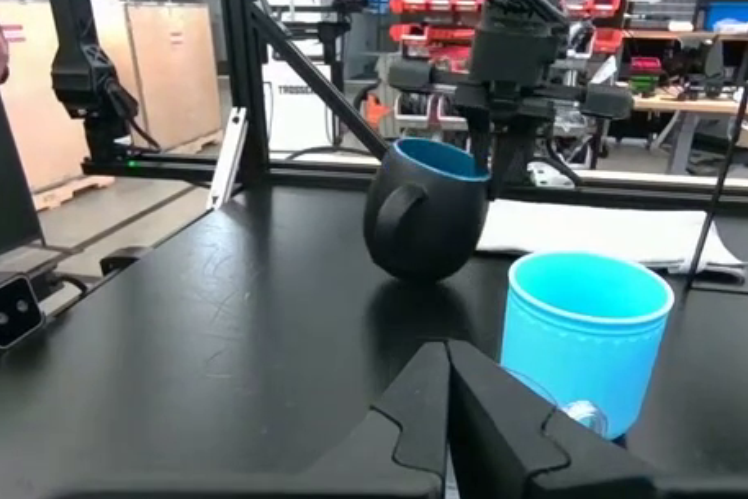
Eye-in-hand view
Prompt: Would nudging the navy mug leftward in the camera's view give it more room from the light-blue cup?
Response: Yes.

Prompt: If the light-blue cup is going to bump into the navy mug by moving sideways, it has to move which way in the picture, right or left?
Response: Left.

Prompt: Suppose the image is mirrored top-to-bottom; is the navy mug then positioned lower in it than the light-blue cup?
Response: Yes.

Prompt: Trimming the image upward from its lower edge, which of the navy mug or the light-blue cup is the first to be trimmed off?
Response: The light-blue cup.

